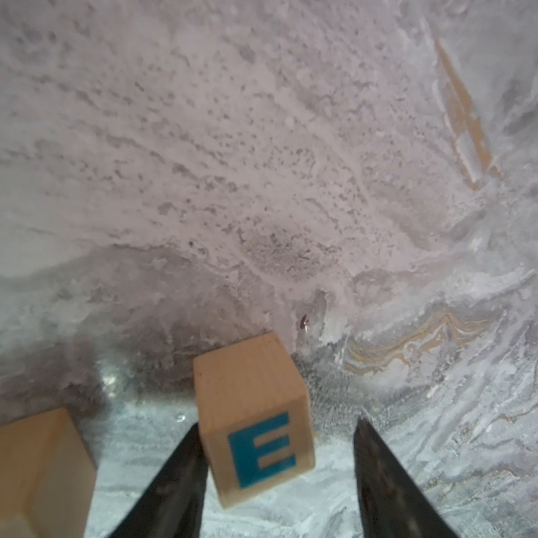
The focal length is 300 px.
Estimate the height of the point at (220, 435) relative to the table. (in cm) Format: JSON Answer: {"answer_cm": 2.9}
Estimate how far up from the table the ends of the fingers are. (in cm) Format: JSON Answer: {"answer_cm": 2.0}
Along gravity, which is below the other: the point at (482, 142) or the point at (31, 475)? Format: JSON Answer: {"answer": "point at (482, 142)"}
